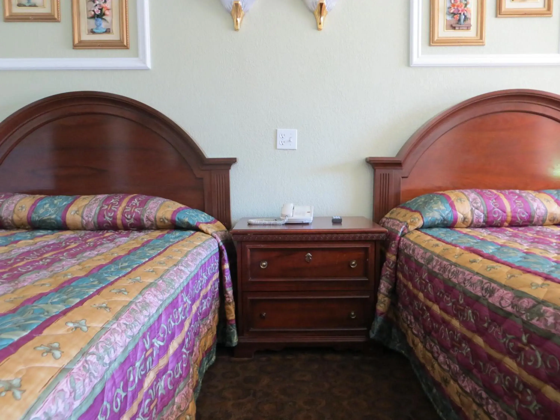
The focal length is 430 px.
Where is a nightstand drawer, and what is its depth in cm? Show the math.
Pixel: (308, 313)
Endpoints: (245, 312), (371, 312)
Size in the image = 371 - 245 = 126 px
Physical size ≈ 59.0 cm
Distance from the camera = focal length · physical size / size in the image = 430 · 59.0 / 126 = 201.3 cm
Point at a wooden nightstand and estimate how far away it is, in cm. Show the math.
Pixel: (306, 283)
Endpoints: (238, 311), (379, 252)
Size in the image = √((379 - 238)² + (311 - 252)²) = 153 px
Physical size ≈ 71.4 cm
Distance from the camera = focal length · physical size / size in the image = 430 · 71.4 / 153 = 200.7 cm
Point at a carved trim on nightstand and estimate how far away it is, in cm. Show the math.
Pixel: (312, 237)
Endpoints: (233, 238), (385, 237)
Size in the image = √((385 - 233)² + (238 - 237)²) = 152 px
Physical size ≈ 69.3 cm
Distance from the camera = focal length · physical size / size in the image = 430 · 69.3 / 152 = 196.0 cm
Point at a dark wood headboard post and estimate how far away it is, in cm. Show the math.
Pixel: (386, 185)
Endpoints: (378, 222), (387, 157)
Size in the image = √((387 - 378)² + (222 - 157)²) = 66 px
Physical size ≈ 35.2 cm
Distance from the camera = focal length · physical size / size in the image = 430 · 35.2 / 66 = 229.3 cm
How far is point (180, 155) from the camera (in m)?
2.31
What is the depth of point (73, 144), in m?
2.32
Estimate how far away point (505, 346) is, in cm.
123.2
